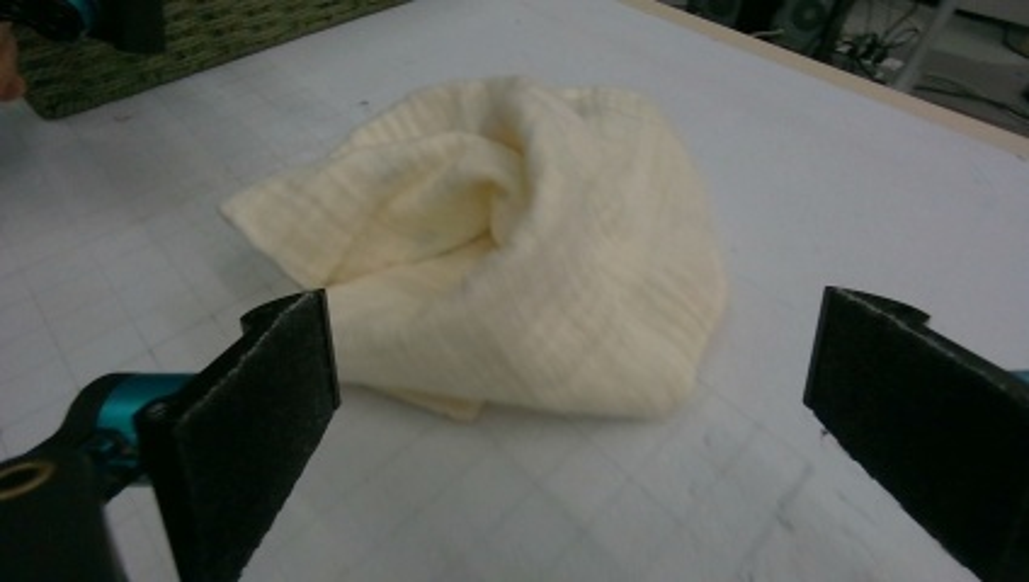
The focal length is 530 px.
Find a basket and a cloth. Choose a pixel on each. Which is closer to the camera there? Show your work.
Basket: at (83, 76), depth ≈ 29.4 cm
Cloth: at (544, 219), depth ≈ 14.9 cm
Comparison: 14.9 < 29.4
Closer: cloth
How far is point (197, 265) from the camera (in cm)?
22.9
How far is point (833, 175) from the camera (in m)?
0.282
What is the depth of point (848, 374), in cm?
8.5
